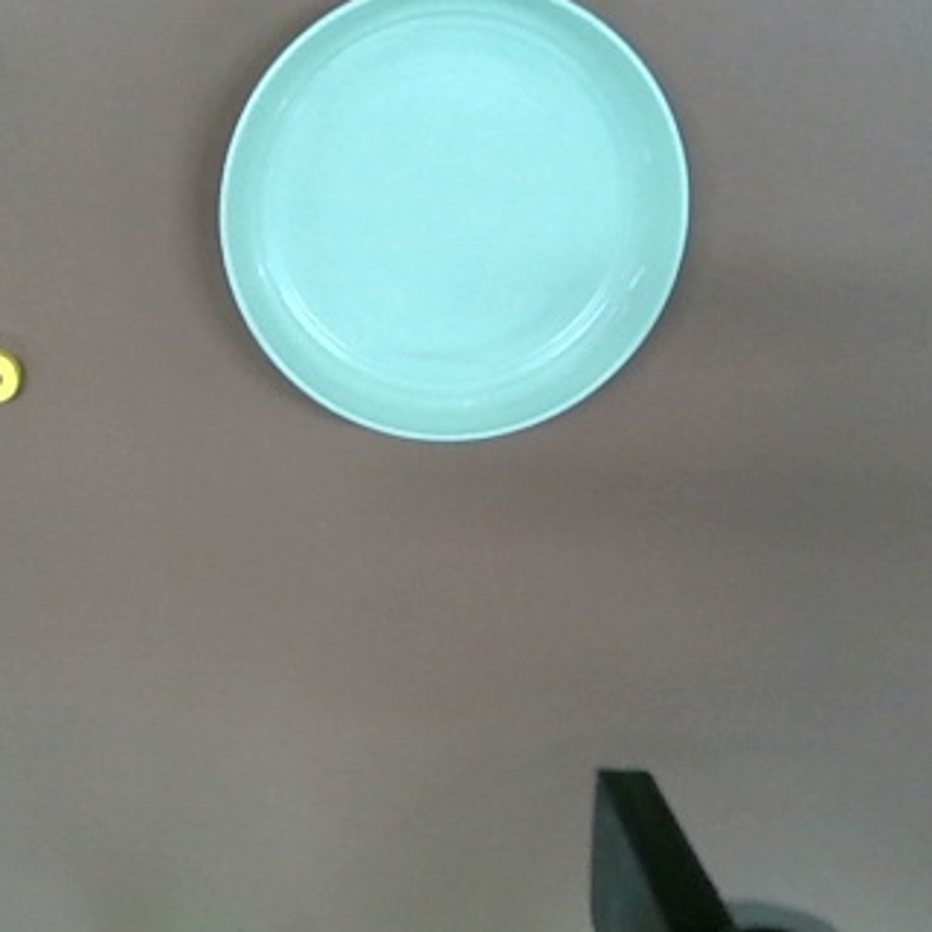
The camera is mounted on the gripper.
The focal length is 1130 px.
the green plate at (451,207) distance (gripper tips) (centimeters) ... 36.1
